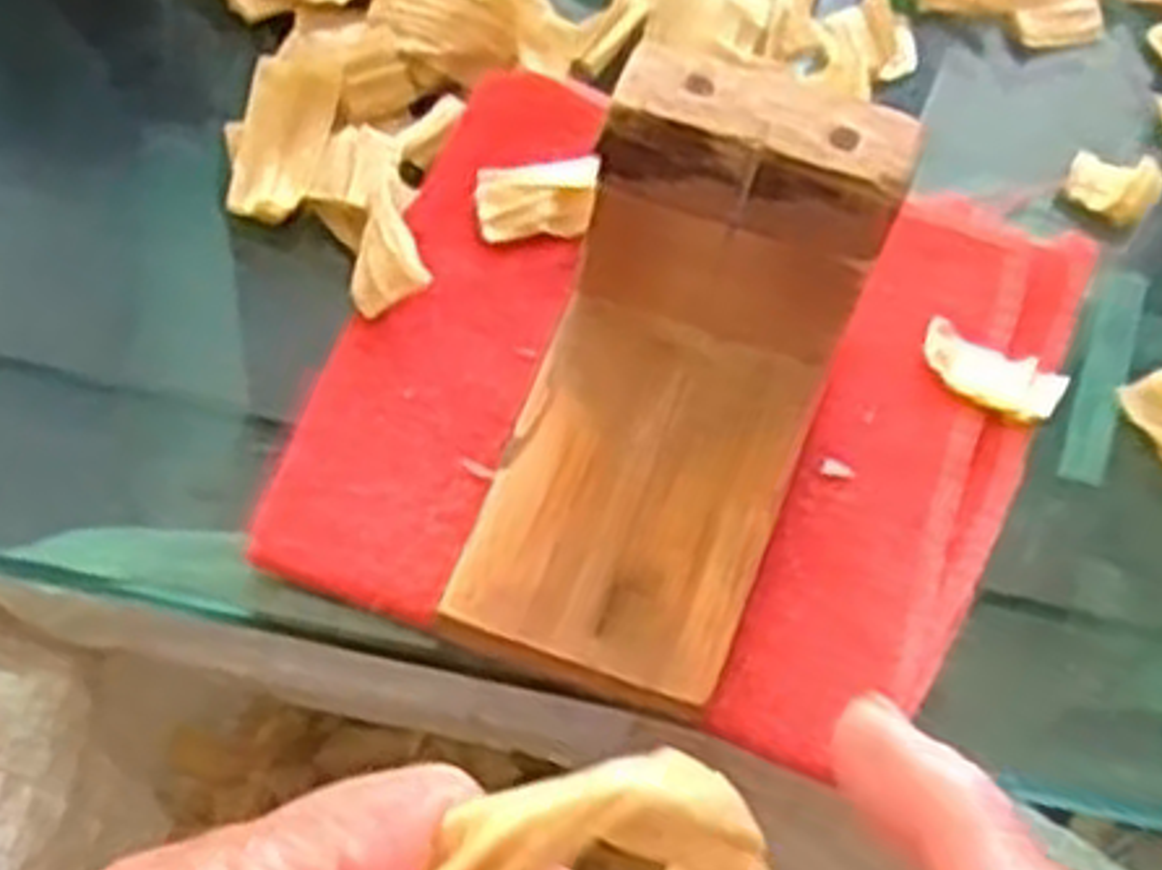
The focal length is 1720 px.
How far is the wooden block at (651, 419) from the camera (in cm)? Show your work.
Edges: (781, 70), (567, 681)
True span ≈ 13.2 cm
Apparent span = √((781 − 567)² + (681 − 70)²) = 647 px
Distance from the camera = focal length × true span ÷ apparent span = 1720 × 13.2 ÷ 647 = 35.1 cm
